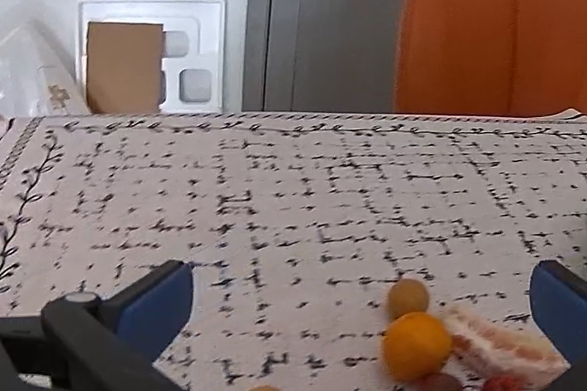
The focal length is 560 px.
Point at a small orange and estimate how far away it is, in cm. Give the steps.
Position in the image: (417, 346)
Endpoints: (383, 358), (448, 331)
Size in pixels = sqrt((448 - 383)^2 + (358 - 331)^2) = 70 px
Real size: about 3.6 cm
Depth = focal length * real size / size in pixels = 560 * 3.6 / 70 = 28.8 cm
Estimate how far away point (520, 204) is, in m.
0.456
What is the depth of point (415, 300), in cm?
31.7
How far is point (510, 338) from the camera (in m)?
0.297
